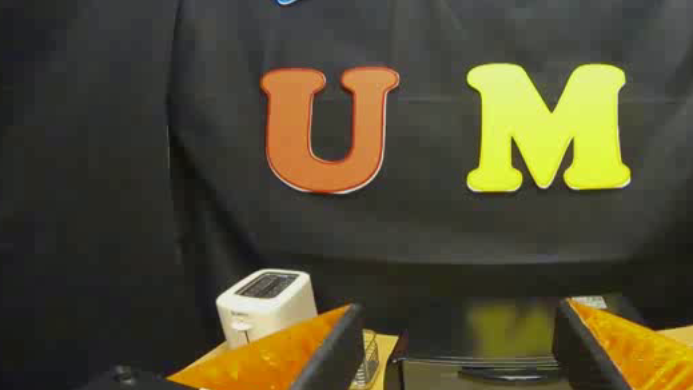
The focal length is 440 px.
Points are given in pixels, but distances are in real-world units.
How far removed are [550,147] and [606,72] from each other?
8.33 inches

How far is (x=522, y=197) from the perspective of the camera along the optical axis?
0.76 meters

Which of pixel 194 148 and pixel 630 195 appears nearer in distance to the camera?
pixel 630 195

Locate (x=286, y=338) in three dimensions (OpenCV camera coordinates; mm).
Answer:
(-21, 52, 130)

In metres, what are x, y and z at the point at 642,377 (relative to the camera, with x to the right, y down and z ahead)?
(0.067, 0.057, 0.079)

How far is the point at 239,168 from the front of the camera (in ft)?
2.99

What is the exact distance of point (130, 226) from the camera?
2.754ft

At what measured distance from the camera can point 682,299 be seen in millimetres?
690

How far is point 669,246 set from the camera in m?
0.68

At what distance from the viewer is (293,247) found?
899 mm

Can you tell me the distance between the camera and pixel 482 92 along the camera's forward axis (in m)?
0.76

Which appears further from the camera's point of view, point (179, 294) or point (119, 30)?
point (179, 294)

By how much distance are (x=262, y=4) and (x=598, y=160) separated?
2.767ft

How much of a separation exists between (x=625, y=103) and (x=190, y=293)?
1074 millimetres

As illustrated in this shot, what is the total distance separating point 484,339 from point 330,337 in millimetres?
394

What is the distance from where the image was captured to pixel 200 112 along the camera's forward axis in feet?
2.98

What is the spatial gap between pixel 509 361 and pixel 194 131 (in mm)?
809

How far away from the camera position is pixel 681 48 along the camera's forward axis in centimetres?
63.7

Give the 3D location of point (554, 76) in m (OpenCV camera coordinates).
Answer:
(0.411, -0.264, 0.745)

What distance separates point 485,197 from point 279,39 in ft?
1.94

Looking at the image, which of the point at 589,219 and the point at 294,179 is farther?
the point at 294,179
